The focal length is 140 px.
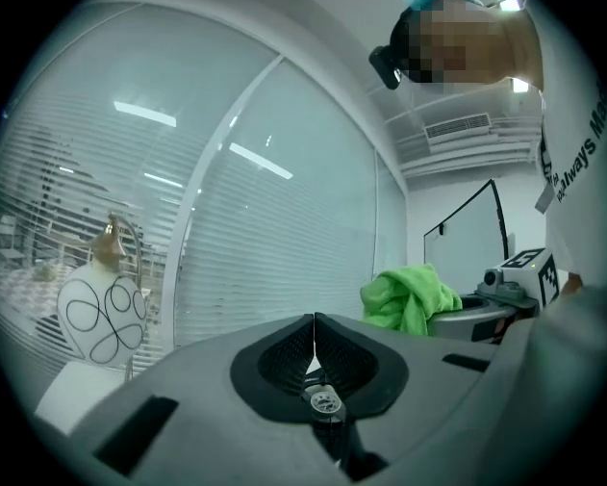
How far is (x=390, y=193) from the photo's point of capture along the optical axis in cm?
130.8

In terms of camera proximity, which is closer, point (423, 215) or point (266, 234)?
point (266, 234)

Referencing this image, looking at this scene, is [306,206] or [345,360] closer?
[345,360]

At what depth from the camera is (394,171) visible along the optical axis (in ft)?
4.865

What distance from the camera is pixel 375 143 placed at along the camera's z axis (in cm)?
113.8

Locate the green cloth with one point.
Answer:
(412, 294)

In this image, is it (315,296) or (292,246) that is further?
(315,296)

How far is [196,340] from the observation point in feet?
1.100

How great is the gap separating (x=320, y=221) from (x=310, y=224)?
6.7 cm

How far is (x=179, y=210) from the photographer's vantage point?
31.4 cm

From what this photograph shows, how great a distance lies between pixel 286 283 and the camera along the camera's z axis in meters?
0.545

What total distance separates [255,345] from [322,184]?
27.94 inches

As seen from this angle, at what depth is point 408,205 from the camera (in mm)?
1849

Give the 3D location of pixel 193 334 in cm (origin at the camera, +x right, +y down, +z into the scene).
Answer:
(-33.0, 27.3, 33.4)

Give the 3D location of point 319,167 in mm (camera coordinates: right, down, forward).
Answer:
(79, -372, 665)

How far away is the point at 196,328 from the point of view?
0.343 metres

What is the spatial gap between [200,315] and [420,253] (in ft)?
7.359

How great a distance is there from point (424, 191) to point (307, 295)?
2401mm
